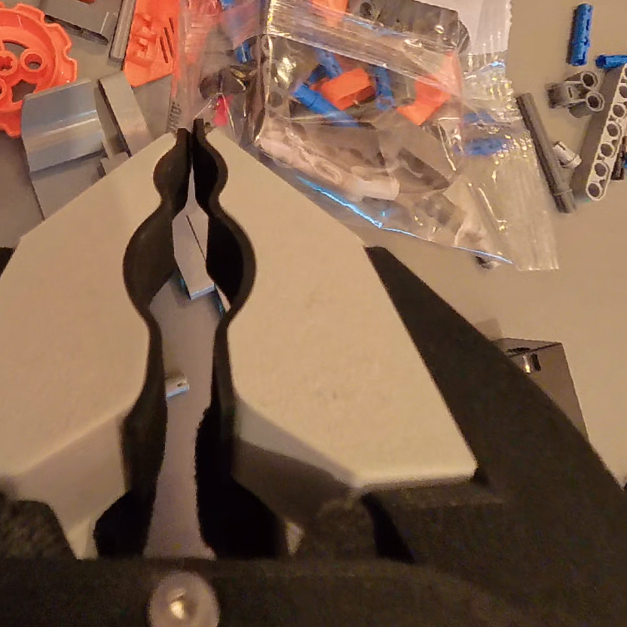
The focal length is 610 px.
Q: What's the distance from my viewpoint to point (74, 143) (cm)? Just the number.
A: 15.6
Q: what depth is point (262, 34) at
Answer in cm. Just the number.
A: 14.3
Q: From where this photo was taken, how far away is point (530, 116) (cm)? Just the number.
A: 22.0
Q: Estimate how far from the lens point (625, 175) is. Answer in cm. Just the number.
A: 23.9
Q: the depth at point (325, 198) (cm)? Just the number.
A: 16.7
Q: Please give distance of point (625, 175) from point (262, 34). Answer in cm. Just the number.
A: 15.5
